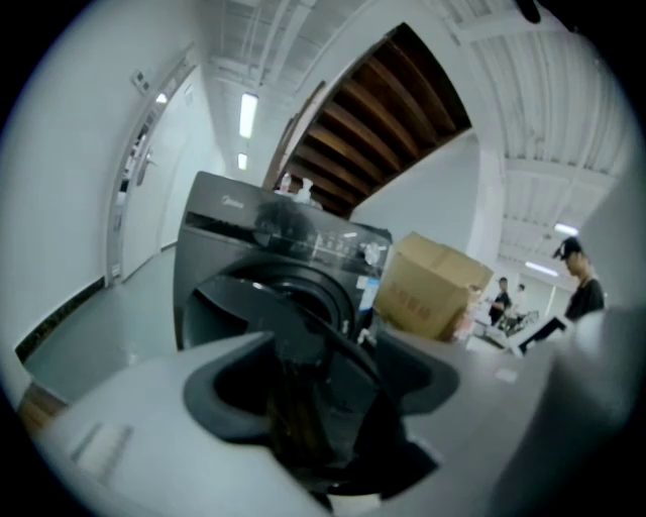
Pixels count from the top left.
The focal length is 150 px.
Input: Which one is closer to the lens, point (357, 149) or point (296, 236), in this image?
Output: point (296, 236)
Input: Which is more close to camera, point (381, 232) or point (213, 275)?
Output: point (213, 275)
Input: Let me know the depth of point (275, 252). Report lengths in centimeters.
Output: 32.9 centimetres
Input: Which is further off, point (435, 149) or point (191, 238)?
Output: point (435, 149)
